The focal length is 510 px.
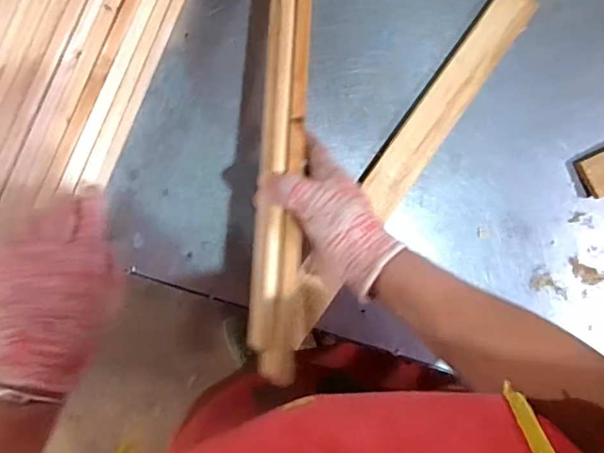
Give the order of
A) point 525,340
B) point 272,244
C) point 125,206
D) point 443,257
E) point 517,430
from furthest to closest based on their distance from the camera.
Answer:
point 443,257 → point 125,206 → point 272,244 → point 525,340 → point 517,430

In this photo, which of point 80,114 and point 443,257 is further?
point 443,257

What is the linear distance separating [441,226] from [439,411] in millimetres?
363

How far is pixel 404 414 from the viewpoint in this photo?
277mm

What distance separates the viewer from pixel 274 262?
18.60 inches

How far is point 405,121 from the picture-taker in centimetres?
59.7

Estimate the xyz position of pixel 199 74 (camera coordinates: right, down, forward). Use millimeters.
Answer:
(-118, -177, 561)

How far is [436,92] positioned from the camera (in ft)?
1.965

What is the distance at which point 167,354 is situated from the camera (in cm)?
134.7

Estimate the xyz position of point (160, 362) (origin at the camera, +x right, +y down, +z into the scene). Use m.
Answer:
(-0.370, 0.346, 1.345)

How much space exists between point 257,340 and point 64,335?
0.555 feet

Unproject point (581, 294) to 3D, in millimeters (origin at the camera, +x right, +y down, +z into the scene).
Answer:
(339, 78, 646)

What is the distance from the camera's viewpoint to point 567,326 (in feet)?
2.106

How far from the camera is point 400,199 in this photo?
0.589 meters

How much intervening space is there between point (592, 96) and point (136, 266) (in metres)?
0.587

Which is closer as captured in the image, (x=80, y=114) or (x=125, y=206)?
(x=80, y=114)

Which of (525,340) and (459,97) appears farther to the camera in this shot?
(459,97)

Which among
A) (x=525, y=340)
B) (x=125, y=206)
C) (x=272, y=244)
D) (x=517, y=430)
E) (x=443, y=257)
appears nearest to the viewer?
(x=517, y=430)

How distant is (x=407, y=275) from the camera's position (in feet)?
1.422

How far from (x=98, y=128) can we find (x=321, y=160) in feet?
0.756

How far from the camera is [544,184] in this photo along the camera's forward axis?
0.632m

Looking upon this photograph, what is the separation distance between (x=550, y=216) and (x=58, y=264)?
55.3 centimetres

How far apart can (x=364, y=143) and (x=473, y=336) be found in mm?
266
